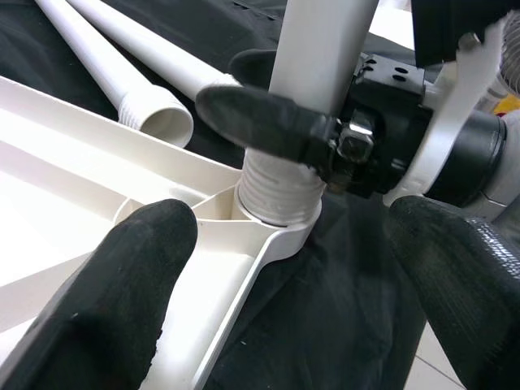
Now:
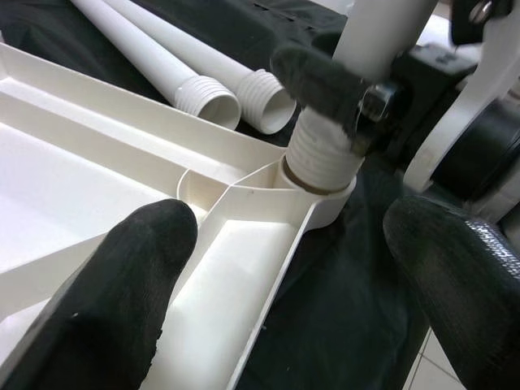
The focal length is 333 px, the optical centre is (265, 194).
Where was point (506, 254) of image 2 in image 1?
on the gripper
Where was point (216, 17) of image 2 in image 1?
[194, 17]
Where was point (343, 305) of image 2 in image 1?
[325, 315]
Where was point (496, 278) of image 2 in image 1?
on the gripper
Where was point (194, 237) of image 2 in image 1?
on the gripper
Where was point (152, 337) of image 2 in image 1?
on the gripper
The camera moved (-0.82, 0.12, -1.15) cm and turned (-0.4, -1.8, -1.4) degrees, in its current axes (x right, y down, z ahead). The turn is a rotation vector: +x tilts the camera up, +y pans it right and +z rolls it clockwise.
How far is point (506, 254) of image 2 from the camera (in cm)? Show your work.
Same point in image 1: it moves with the camera, so can't triangulate
Depth by eye ≈ 6.3 cm
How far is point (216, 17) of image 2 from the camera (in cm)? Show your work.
Same point in image 1: (194, 17)
Lens distortion: small
Without the rotation = (194, 17) rotated by (0.4, 1.8, 1.4) degrees = (209, 14)
Parallax in x = 209 - 216 = -7 px, too small to triangulate
Depth by eye ≈ 43.7 cm
